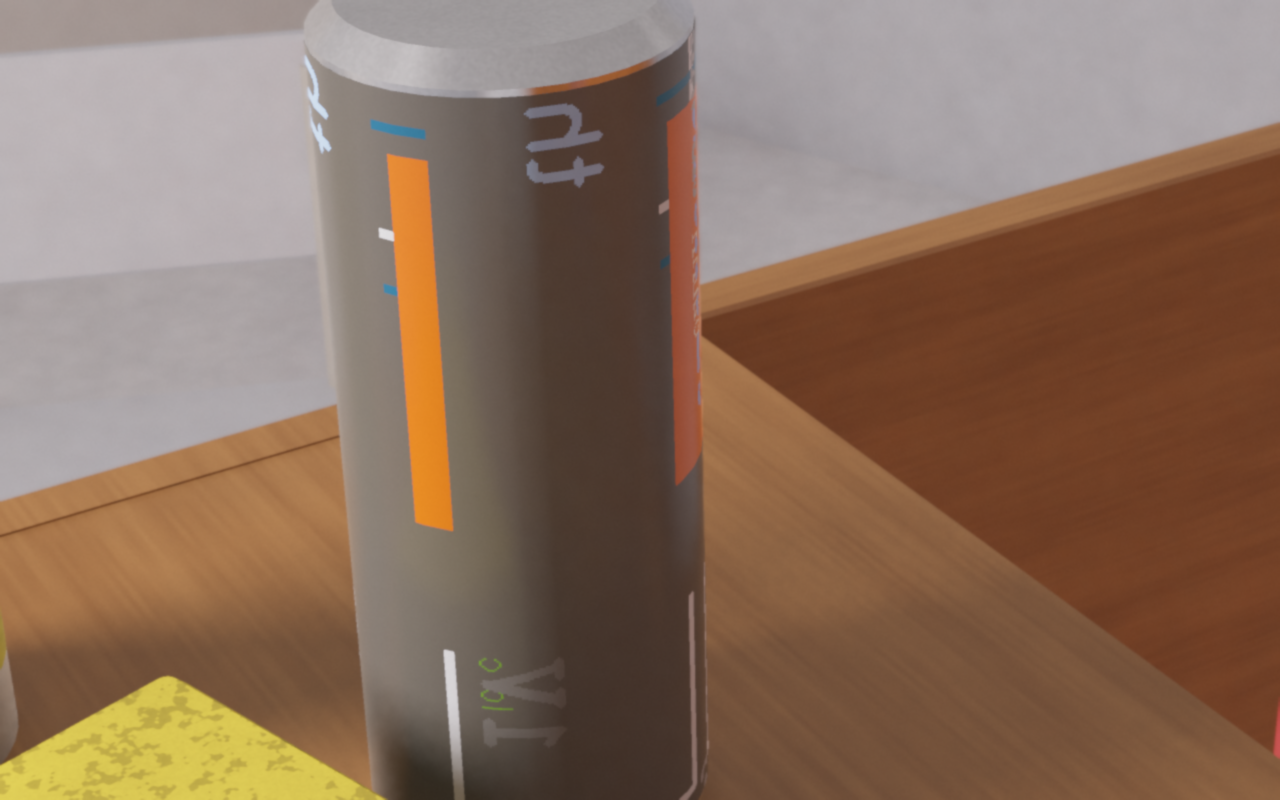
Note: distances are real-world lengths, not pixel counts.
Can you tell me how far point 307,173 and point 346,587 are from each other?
2.30m

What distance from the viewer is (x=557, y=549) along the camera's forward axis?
1.244 ft

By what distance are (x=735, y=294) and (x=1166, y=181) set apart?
0.378ft

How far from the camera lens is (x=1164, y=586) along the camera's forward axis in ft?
2.26

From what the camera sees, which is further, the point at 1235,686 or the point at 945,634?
the point at 1235,686

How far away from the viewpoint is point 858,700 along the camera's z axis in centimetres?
45.1

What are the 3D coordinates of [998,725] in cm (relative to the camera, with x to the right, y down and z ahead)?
(5.8, 5.3, 44.3)

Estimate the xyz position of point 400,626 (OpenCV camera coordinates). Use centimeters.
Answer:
(-3.5, 3.3, 39.3)

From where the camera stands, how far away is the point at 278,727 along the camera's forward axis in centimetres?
44.8

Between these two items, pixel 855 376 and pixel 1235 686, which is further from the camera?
pixel 1235 686

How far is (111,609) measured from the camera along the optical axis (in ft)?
1.58

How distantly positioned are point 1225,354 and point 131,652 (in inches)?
12.09

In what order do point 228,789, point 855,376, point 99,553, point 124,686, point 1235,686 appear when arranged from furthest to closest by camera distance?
point 1235,686 > point 855,376 > point 99,553 > point 124,686 > point 228,789

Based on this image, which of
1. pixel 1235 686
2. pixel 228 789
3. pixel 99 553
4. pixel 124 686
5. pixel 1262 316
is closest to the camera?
pixel 228 789

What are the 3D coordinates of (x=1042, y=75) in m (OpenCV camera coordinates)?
(0.618, -0.499, 4.177)

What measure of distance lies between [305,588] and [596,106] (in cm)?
16.2

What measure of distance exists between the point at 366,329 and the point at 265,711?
4.13 inches

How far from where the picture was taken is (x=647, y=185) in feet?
1.19

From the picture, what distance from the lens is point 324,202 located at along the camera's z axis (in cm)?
37.1

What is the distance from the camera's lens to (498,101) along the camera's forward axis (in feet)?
1.14

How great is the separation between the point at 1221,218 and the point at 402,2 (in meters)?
0.33

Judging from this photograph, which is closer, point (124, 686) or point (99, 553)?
point (124, 686)

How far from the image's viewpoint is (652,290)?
0.37 meters
